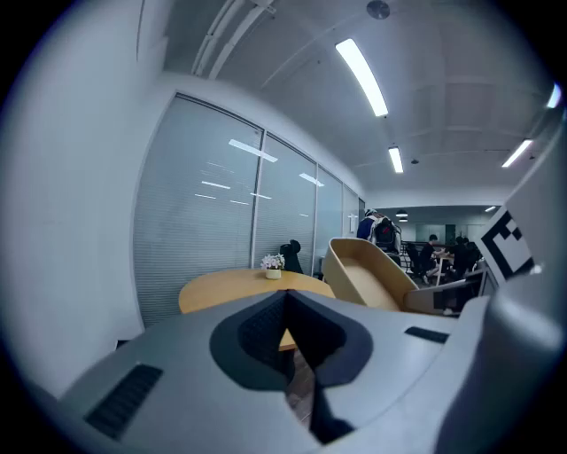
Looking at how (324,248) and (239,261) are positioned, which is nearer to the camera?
(239,261)

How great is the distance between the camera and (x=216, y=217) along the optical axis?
111.1 centimetres

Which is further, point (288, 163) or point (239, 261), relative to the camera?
point (288, 163)

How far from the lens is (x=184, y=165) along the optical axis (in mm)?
901

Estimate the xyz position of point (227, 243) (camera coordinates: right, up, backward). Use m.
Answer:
(-0.531, -0.146, -1.183)

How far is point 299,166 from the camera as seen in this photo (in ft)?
5.938

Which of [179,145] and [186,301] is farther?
[179,145]

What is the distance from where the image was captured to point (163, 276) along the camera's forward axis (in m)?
0.806

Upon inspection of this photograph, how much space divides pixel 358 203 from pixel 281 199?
9.630 feet

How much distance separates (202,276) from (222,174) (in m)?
0.898

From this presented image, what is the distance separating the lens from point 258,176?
137.7 cm

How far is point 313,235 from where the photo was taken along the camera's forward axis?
6.704 feet

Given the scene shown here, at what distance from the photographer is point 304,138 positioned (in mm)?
1924

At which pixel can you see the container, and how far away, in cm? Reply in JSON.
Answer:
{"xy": [368, 274], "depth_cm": 20.5}

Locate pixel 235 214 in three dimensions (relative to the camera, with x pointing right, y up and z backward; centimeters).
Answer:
(-47.0, 12.9, -123.1)

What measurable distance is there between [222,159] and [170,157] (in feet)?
1.513

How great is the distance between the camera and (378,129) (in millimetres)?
2108

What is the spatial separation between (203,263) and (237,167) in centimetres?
96.4

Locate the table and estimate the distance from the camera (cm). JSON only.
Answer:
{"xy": [239, 287], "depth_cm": 78.7}
